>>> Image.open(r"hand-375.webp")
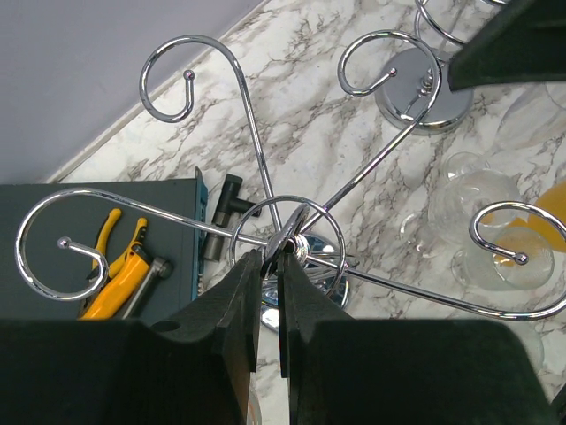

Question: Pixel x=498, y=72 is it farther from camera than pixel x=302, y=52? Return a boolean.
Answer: false

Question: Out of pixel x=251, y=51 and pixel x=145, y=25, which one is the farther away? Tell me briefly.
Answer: Pixel x=251, y=51, by depth.

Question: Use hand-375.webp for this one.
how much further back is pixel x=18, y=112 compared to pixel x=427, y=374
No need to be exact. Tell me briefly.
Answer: by 0.41 meters

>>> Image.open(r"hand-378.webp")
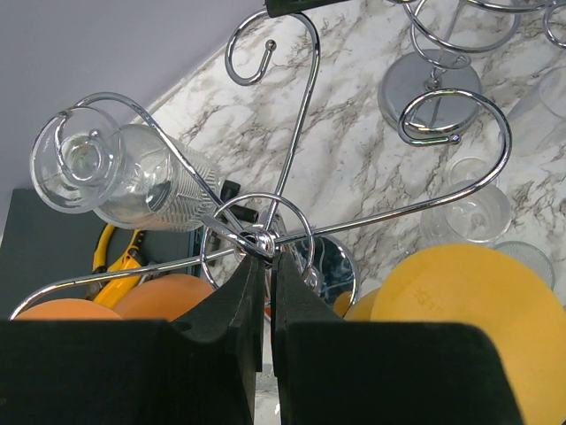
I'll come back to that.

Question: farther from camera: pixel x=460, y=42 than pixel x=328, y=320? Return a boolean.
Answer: true

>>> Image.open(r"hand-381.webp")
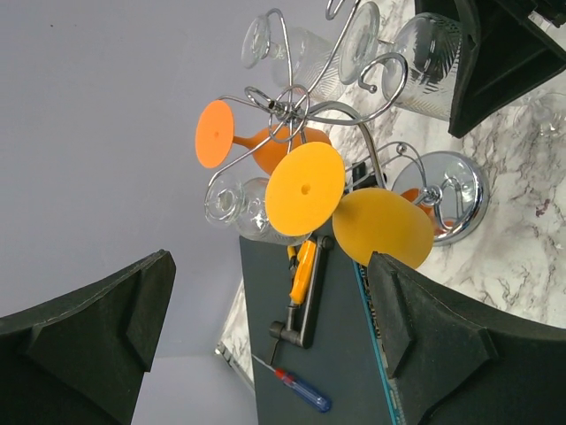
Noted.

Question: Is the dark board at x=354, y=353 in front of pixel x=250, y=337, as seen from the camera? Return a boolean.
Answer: true

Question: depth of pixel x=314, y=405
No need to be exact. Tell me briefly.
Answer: Somewhere near 0.55 meters.

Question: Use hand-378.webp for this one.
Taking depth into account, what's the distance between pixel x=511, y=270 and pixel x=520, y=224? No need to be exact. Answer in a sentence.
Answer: They're about 0.40 meters apart.

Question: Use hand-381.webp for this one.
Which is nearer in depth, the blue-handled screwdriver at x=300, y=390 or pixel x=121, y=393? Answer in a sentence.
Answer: Pixel x=121, y=393 is closer to the camera.

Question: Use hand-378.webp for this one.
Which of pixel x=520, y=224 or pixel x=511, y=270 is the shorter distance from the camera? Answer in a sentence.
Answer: Pixel x=511, y=270 is in front.

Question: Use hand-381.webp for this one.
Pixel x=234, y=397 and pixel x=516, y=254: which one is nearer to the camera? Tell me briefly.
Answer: Pixel x=516, y=254.

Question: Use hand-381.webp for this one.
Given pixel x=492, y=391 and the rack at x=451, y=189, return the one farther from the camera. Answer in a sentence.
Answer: That's the rack at x=451, y=189.

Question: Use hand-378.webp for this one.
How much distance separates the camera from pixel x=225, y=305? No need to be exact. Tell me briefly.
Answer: Around 0.09 meters.

